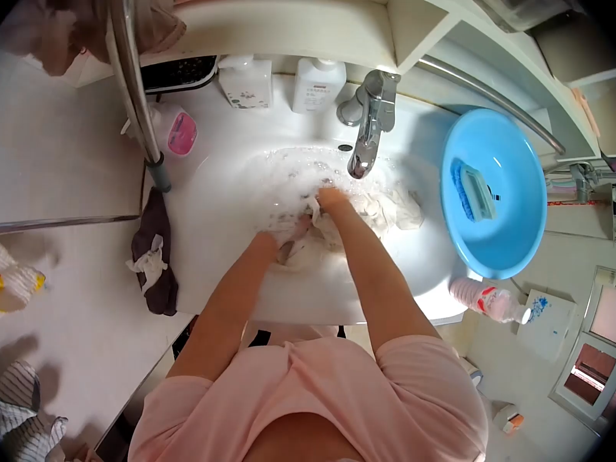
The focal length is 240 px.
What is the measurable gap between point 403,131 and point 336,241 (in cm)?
28.7

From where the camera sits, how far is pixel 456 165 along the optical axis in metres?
0.447

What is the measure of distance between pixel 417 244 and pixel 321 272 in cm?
26.1

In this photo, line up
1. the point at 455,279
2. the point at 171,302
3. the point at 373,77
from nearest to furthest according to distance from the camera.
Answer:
the point at 373,77, the point at 171,302, the point at 455,279

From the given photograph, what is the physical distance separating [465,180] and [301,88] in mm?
394

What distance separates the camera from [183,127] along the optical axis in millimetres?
318

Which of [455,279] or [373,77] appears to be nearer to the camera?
[373,77]

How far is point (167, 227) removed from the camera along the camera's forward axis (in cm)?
39.1

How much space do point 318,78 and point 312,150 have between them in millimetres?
207

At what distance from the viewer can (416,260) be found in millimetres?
557

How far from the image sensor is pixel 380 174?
0.497 m

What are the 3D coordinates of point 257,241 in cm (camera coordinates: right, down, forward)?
(-9.5, 1.9, 44.3)

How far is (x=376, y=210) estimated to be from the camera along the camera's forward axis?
539mm

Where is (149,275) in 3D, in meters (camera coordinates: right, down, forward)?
(-0.298, 0.083, 0.366)

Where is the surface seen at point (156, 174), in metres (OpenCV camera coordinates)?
(-0.238, -0.091, 0.309)

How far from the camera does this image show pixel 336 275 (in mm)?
505

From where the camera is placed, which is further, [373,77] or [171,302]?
[171,302]

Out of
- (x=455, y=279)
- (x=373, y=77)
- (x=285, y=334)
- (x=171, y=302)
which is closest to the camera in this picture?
(x=373, y=77)

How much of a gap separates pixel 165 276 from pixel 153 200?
148 mm

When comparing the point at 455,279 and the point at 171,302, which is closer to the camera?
the point at 171,302

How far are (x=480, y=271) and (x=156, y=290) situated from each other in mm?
636

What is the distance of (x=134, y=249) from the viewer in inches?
14.85

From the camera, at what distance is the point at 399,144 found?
470mm
